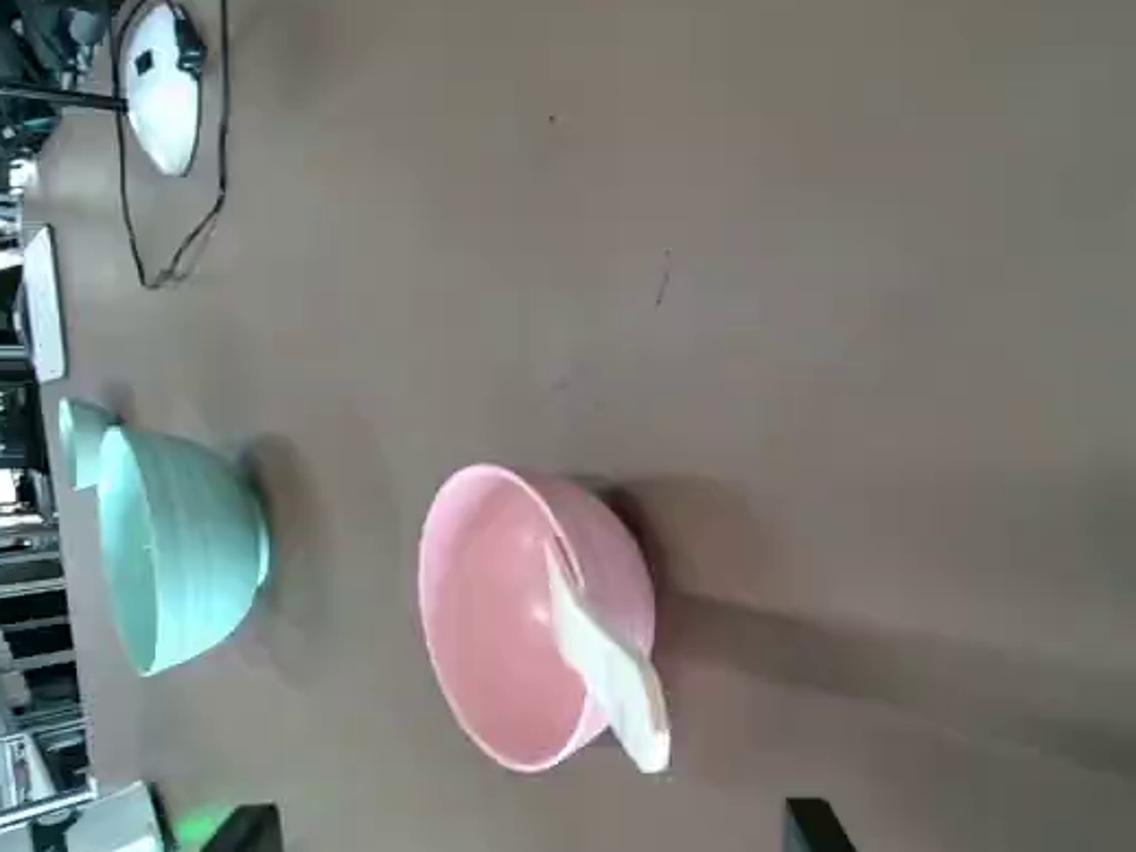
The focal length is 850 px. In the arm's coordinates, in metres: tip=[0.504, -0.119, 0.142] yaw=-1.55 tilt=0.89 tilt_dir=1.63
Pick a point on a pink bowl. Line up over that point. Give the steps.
Pink bowl: at (508, 686)
Where the gripper would land: (948, 642)
Gap right in the picture ≈ -0.175 m
Gap up in the picture ≈ -0.053 m
Picture right, in the arm's axes = (cos(yaw), sin(yaw)) = (cos(-1.55), sin(-1.55)) = (0.021, -1.000)
Picture up, in the arm's axes = (-sin(yaw), cos(yaw)) = (1.000, 0.021)
Move = gap right × picture right + gap up × picture up = -0.175 × (0.021, -1.000) + (-0.053) × (1.000, 0.021) = (-0.057, 0.174) m
Goal = tip + move = (0.504, -0.119) + (-0.057, 0.174) = (0.447, 0.055) m
Distance to move = √((-0.057)² + 0.174²) = 0.183 m
Already lined up (within 0.02 m)? 0.183 ≥ 0.02, so no
